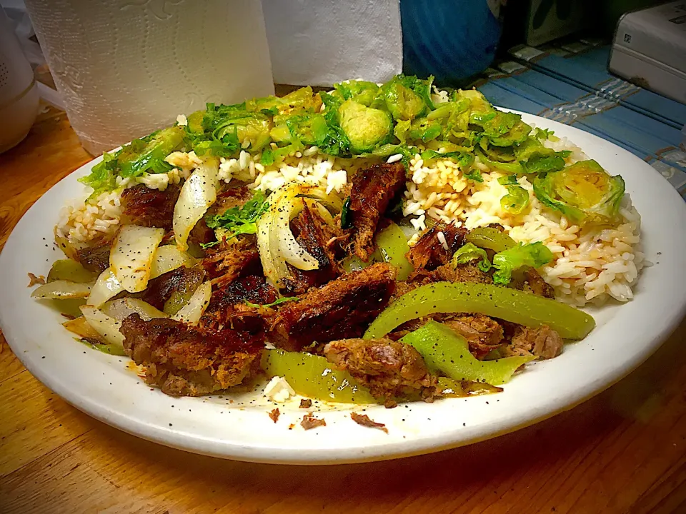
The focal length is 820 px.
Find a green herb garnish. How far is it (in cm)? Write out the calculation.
Pixel: (240, 217)
Opposite edges: (203, 246), (268, 203)
Size in the image = sqrt((268 - 203)^2 + (246 - 203)^2) = 78 px
Real size ≈ 3.9 cm
Distance = focal length * real size / size in the image = 820 * 3.9 / 78 = 41.0 cm
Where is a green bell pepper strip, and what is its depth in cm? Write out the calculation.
Pixel: (484, 305)
Opposite edges: (389, 305), (591, 316)
Size in the image = sqrt((591 - 389)^2 + (316 - 305)^2) = 202 px
Real size ≈ 8.7 cm
Distance = focal length * real size / size in the image = 820 * 8.7 / 202 = 35.3 cm
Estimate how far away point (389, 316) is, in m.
0.358
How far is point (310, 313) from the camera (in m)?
0.361
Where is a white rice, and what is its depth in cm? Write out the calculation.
Pixel: (425, 202)
Opposite edges: (69, 206), (639, 240)
Size in the image = sqrt((639 - 69)^2 + (240 - 206)^2) = 571 px
Real size ≈ 28.3 cm
Distance = focal length * real size / size in the image = 820 * 28.3 / 571 = 40.6 cm
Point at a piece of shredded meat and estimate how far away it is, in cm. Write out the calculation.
Pixel: (189, 355)
Opposite edges: (123, 343), (256, 366)
Size in the image = sqrt((256 - 123)^2 + (366 - 343)^2) = 135 px
Real size ≈ 5.6 cm
Distance = focal length * real size / size in the image = 820 * 5.6 / 135 = 34.0 cm
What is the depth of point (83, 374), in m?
0.339
